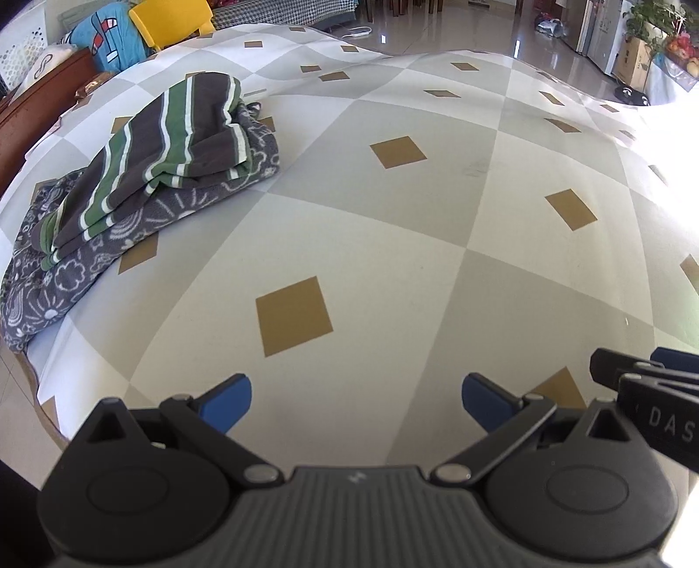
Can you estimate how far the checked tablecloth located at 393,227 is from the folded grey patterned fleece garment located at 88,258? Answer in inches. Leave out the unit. 10.6
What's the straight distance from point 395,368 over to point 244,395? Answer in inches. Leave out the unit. 3.4
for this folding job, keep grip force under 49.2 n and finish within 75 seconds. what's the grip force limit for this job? under 49.2 n
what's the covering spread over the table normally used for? it's used to protect a table's surface and make it look nicer.
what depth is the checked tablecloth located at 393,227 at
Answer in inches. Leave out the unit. 9.3
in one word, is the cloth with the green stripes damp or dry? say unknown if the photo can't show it unknown
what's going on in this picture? a black gripper with blue inner pads is over a table with a checked cover, with two folded pieces of fabric stacked on the left and a cluttered room behind.
